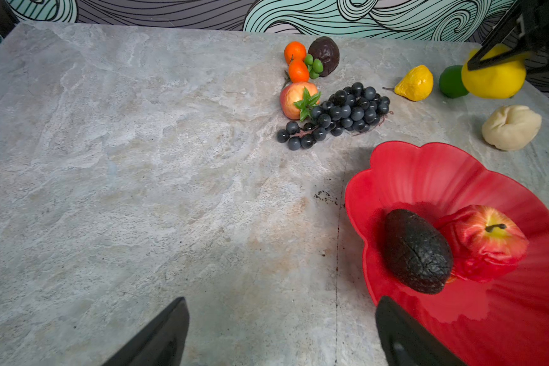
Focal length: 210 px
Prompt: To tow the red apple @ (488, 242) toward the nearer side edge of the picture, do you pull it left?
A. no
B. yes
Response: A

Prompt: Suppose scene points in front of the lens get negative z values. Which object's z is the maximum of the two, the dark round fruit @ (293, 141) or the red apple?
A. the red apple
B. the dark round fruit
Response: A

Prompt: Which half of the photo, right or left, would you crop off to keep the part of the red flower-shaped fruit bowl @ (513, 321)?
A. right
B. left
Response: B

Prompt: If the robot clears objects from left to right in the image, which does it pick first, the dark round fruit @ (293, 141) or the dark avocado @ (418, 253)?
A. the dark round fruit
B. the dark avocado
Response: A

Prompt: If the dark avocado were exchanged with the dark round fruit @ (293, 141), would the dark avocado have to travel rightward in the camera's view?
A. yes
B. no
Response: B

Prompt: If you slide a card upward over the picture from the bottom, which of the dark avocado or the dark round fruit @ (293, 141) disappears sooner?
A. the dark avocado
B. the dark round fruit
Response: A

